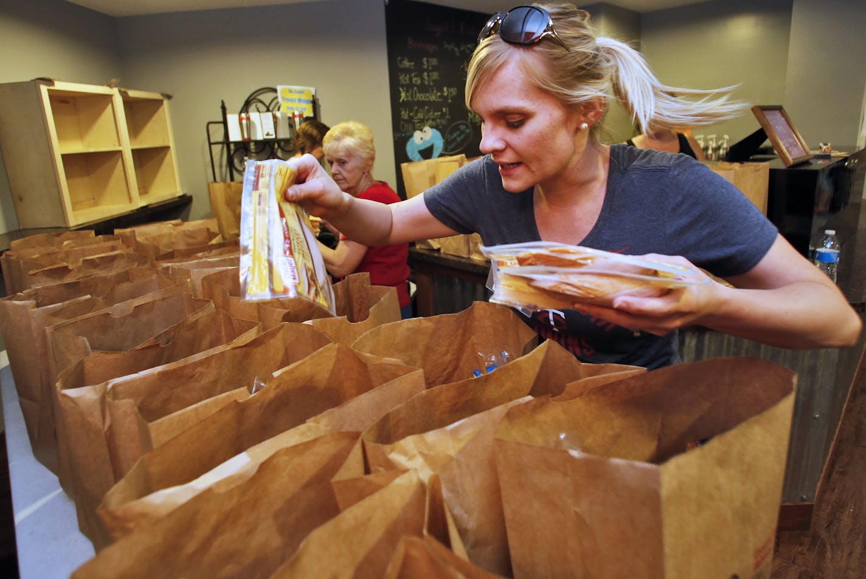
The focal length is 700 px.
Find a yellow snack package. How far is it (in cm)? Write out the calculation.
Location: (278, 240)
Opposite edges: (253, 161), (295, 296)
Apparent span = √((295 − 253)² + (296 − 161)²) = 141 px
Physical span ≈ 16.2 cm
Distance = focal length × physical span ÷ apparent span = 700 × 16.2 ÷ 141 = 80.4 cm
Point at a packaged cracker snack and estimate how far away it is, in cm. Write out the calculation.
Location: (577, 276)
Opposite edges: (492, 273), (706, 279)
Apparent span = √((706 − 492)² + (279 − 273)²) = 214 px
Physical span ≈ 20.7 cm
Distance = focal length × physical span ÷ apparent span = 700 × 20.7 ÷ 214 = 67.7 cm
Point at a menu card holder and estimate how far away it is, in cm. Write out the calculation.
Location: (782, 134)
Opposite edges: (761, 105), (802, 161)
Apparent span = √((802 − 761)² + (161 − 105)²) = 69 px
Physical span ≈ 21.6 cm
Distance = focal length × physical span ÷ apparent span = 700 × 21.6 ÷ 69 = 219.1 cm
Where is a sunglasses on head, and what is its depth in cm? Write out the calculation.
Location: (521, 26)
Opposite edges: (484, 26), (553, 26)
Apparent span = 553 − 484 = 69 px
Physical span ≈ 9.0 cm
Distance = focal length × physical span ÷ apparent span = 700 × 9.0 ÷ 69 = 91.3 cm
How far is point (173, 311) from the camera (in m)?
1.143
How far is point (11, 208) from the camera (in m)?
2.713
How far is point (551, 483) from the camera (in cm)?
59.9
